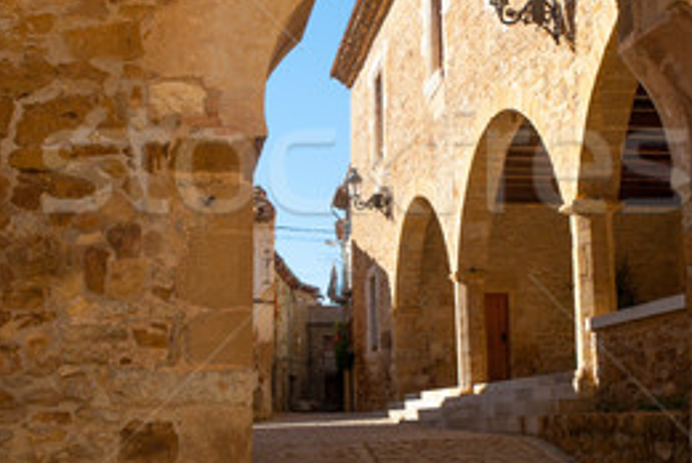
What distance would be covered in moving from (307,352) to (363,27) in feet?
38.2

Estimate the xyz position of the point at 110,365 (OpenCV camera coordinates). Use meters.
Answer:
(-0.79, 0.45, 3.87)

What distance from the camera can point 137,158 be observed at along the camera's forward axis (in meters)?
3.98

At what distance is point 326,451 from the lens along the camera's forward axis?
7.83 m

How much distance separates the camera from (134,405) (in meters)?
3.85

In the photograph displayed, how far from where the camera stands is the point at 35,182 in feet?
13.0

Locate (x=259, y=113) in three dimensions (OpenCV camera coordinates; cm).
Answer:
(-31, -43, 404)

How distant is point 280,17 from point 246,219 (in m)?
0.77

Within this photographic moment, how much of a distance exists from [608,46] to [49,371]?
5627 millimetres

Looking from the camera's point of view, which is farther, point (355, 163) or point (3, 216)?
point (355, 163)

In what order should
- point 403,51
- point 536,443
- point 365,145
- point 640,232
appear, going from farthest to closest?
point 365,145 > point 403,51 > point 640,232 > point 536,443

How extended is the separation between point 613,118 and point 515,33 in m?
2.30

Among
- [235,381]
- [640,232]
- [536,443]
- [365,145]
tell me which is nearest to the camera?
[235,381]

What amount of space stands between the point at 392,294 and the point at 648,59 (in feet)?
36.0

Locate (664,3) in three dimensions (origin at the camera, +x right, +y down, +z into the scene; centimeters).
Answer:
(129, -92, 447)

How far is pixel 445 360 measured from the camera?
15.0 meters

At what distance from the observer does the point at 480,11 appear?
1168 cm

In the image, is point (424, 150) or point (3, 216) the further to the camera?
point (424, 150)

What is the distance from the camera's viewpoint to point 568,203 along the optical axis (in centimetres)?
922

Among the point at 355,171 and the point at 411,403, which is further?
the point at 355,171

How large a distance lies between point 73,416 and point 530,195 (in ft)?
32.3

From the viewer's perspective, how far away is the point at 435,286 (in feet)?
50.9

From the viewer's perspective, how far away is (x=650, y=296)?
1296cm
